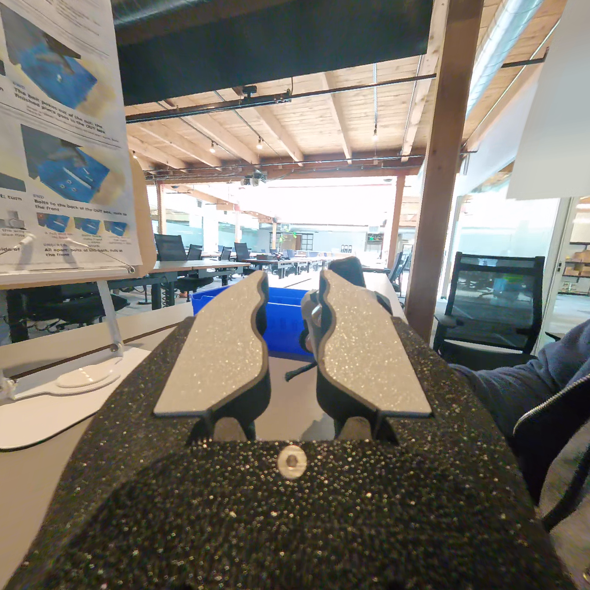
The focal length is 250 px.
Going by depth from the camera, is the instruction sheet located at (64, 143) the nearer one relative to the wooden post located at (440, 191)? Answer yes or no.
yes
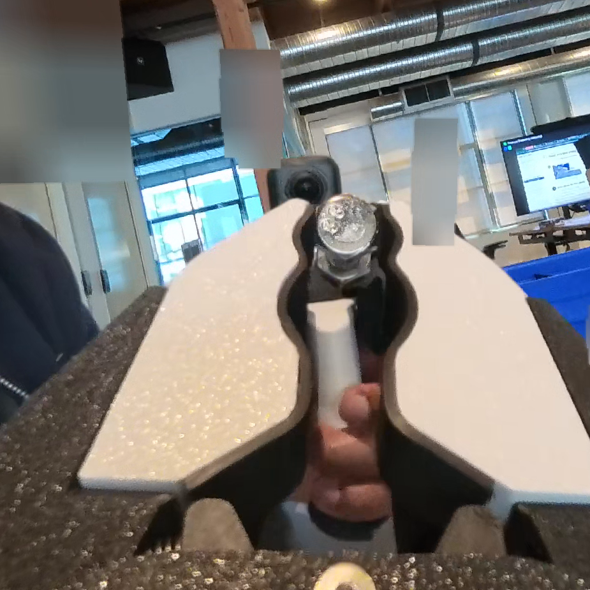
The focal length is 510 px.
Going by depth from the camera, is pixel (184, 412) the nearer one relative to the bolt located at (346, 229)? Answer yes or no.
yes
